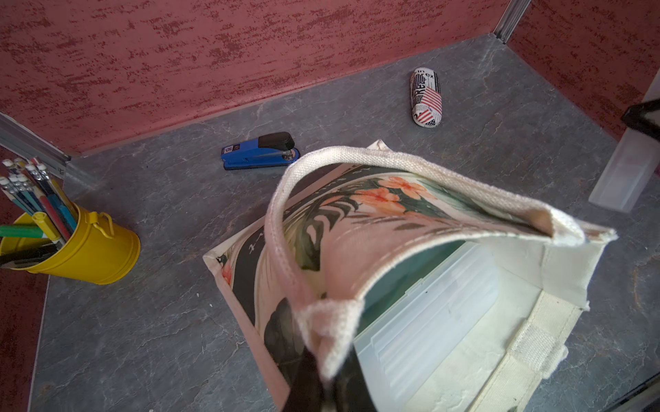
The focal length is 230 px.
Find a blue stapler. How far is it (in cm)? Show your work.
Position in the image: (269, 150)
Edge pixels: (221, 154), (294, 147)
Size in the image = √((294 - 221)² + (154 - 147)²) = 73 px
Physical size ≈ 14.4 cm
Distance = focal length × physical size / size in the image = 230 × 14.4 / 73 = 45.4 cm
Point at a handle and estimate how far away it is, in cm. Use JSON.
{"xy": [95, 215], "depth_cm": 33.2}
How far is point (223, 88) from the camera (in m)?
0.54
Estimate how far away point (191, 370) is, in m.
0.33
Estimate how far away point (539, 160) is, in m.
0.47
